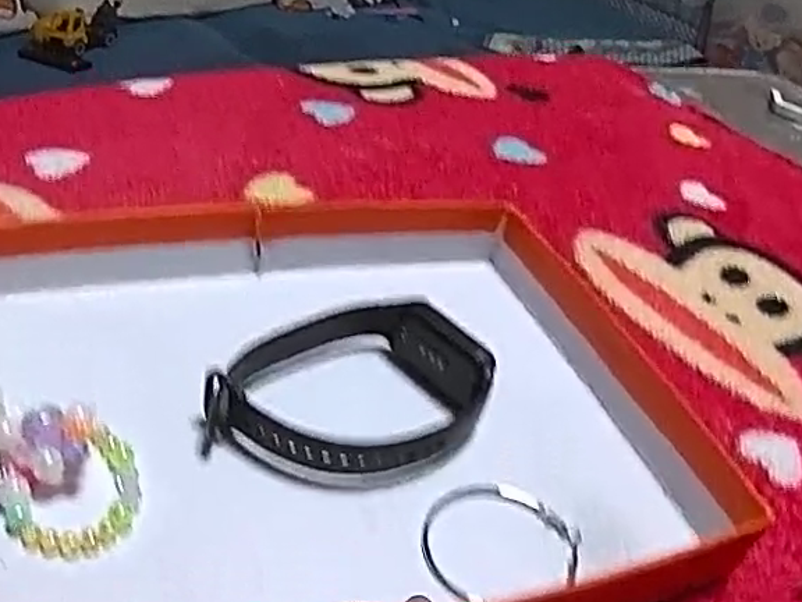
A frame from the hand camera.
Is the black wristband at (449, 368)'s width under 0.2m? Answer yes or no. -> yes
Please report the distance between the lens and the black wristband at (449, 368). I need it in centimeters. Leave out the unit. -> 29.7
